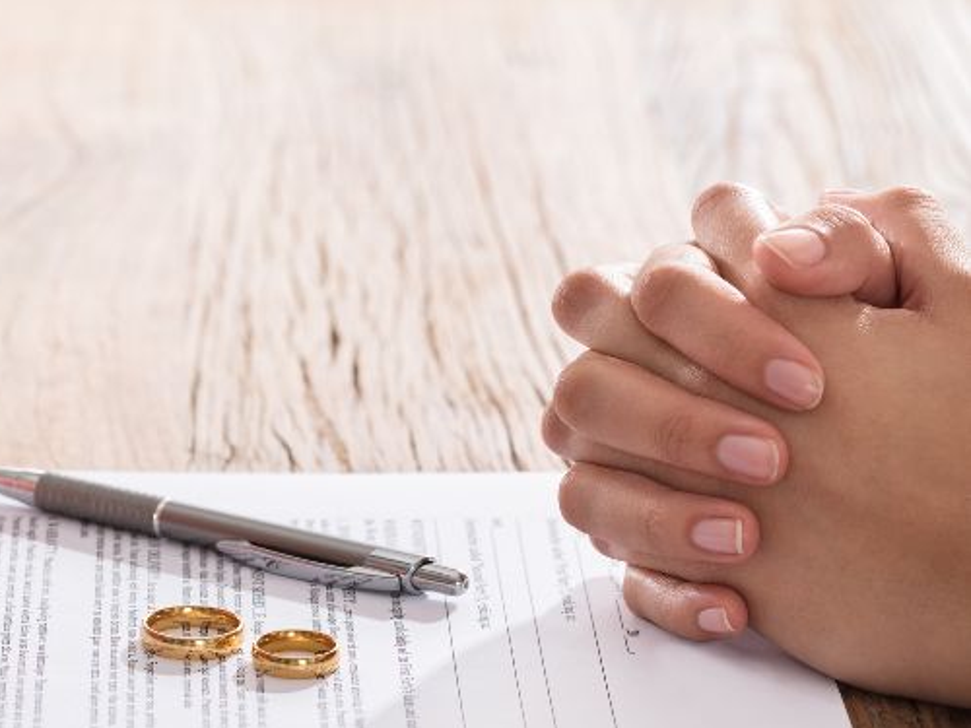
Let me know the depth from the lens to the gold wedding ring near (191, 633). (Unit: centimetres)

It's 68.3 centimeters away.

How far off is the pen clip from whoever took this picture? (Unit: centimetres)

70.3 centimeters from the camera.

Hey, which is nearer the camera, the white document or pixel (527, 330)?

I'd say the white document.

